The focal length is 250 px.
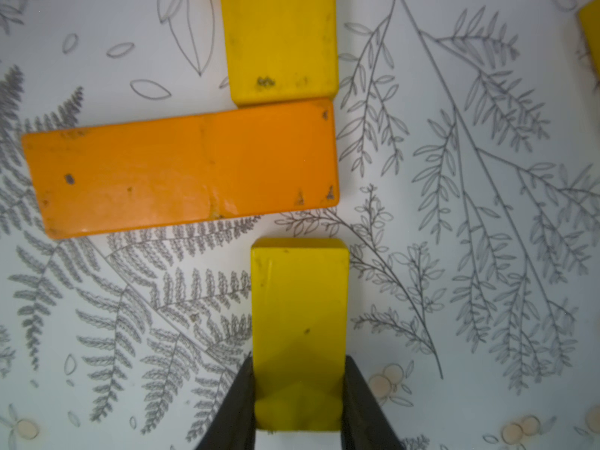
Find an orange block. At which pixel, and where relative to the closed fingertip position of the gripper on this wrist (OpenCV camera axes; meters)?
[181, 167], offset (-0.031, -0.066, -0.025)

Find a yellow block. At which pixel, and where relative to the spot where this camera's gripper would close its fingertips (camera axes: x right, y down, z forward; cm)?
[299, 304], offset (0.1, -2.9, -1.8)

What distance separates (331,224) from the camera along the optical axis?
0.088 metres

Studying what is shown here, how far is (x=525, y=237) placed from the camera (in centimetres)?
9.2

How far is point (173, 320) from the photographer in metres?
0.091

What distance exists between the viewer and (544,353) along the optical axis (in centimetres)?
10.0

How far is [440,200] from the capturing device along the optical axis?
8.8 centimetres

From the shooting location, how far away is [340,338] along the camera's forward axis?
0.260 feet

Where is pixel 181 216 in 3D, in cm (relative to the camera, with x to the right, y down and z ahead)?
(-3.4, -0.2, 7.2)

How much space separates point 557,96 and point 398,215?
0.062 m

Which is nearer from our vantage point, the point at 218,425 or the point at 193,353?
the point at 218,425

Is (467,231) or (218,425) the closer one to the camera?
(218,425)

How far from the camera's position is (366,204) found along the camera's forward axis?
3.44 inches

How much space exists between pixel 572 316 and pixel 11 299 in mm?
207

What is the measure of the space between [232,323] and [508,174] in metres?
0.109

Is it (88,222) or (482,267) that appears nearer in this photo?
(88,222)

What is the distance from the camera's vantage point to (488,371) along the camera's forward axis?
0.328ft

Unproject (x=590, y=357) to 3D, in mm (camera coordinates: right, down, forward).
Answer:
(114, 49, 101)

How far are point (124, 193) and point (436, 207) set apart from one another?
0.099m
